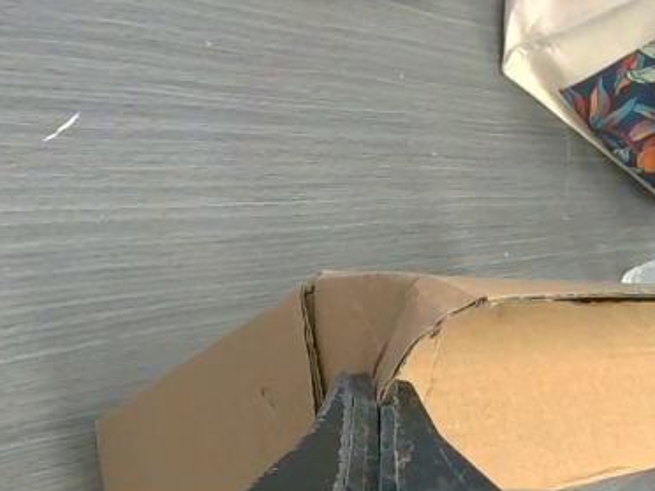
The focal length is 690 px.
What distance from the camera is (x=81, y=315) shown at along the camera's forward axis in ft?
1.06

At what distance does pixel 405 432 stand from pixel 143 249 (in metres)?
0.27

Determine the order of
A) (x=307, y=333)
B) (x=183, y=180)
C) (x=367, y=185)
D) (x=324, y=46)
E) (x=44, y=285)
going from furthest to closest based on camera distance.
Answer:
(x=324, y=46) → (x=367, y=185) → (x=183, y=180) → (x=44, y=285) → (x=307, y=333)

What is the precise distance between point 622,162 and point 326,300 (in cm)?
55.2

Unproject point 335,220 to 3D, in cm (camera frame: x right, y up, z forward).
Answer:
(0.5, 1.4, 42.9)

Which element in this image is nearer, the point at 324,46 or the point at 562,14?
the point at 324,46

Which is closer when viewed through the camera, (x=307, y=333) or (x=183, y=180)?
(x=307, y=333)

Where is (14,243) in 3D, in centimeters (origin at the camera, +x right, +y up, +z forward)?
(-13.8, 0.0, 32.0)

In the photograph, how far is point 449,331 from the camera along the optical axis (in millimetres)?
192

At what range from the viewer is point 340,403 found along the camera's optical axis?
12.2 cm

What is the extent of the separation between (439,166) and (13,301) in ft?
0.99

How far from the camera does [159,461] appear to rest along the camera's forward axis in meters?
0.24

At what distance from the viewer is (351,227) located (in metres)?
0.43

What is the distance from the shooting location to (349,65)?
492 mm

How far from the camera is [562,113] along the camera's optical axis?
0.62 metres

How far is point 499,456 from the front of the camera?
7.30 inches

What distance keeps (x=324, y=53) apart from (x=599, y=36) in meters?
0.24

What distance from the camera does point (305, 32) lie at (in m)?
0.48

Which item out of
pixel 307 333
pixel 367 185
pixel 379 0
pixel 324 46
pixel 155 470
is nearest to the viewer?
pixel 307 333

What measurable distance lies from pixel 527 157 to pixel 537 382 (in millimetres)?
402

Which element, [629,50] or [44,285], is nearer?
[44,285]

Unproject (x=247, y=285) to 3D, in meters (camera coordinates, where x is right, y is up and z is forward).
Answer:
(-0.042, -0.022, 0.375)
